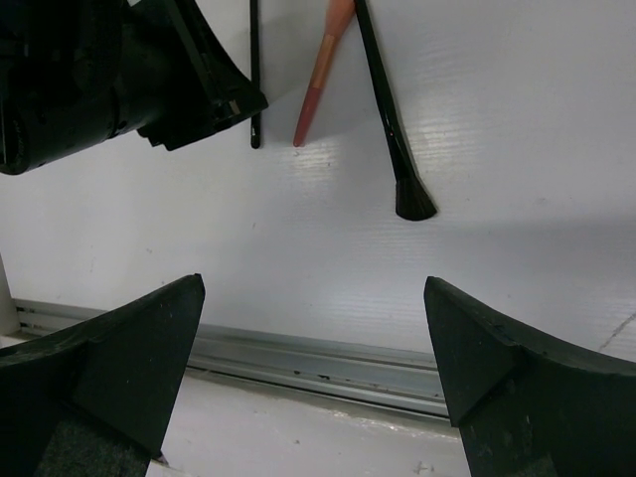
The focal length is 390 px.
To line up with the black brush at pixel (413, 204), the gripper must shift right.
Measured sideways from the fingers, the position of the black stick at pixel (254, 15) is 57 mm to the left.
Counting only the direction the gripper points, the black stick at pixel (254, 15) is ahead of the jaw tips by 270 mm.
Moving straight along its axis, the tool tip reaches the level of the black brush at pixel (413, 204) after 121 mm.
